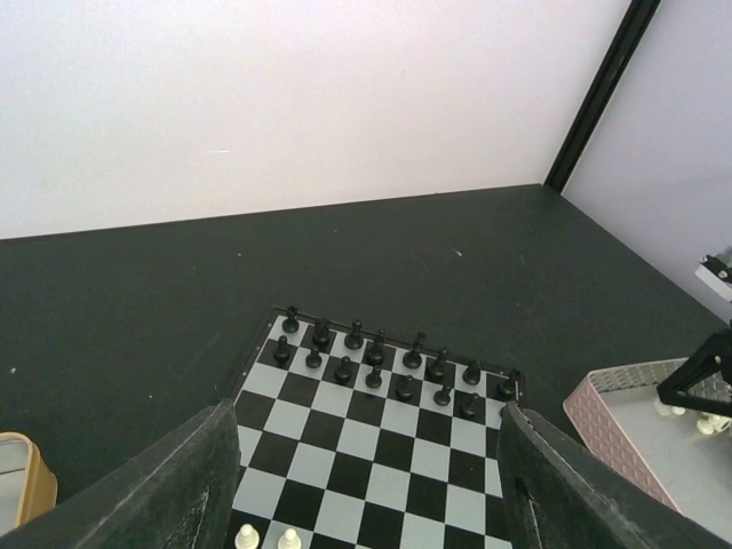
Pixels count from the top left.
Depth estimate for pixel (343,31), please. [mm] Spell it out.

five hundred thirty-six millimetres

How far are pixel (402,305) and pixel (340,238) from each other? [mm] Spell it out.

one hundred forty-three millimetres

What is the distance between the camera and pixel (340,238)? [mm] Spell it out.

six hundred thirteen millimetres

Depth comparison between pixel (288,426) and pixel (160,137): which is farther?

pixel (160,137)

